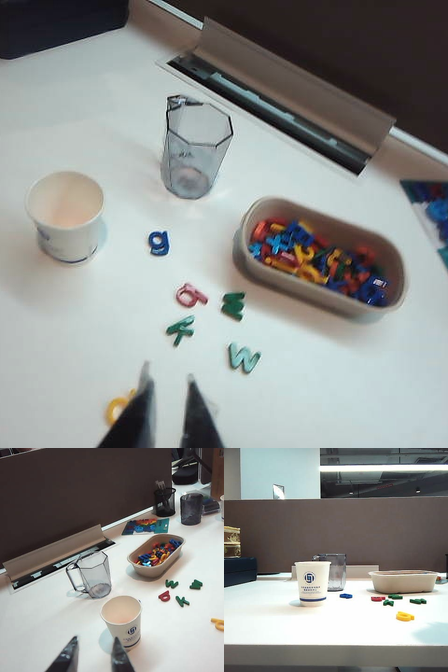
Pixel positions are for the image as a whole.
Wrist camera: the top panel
[request] Tell me how much more distant the point at 162,59 is than the tray at 320,256.
(A) 90.9 in
(B) 19.8 in
(C) 42.4 in
(D) 9.3 in
[reply] D
[request] Tell me how much more distant the point at 121,57 is than the point at 49,129.
(A) 9.9 in
(B) 5.4 in
(C) 2.9 in
[reply] B
[request] Tell me how much more distant the point at 400,178 is than the point at 111,242.
(A) 7.1 in
(B) 14.2 in
[reply] A
[request] Tell me how much more distant the point at 442,67 is than the point at 125,220.
(A) 4.2 in
(B) 18.8 in
(C) 2.0 in
(D) 8.9 in
[reply] A
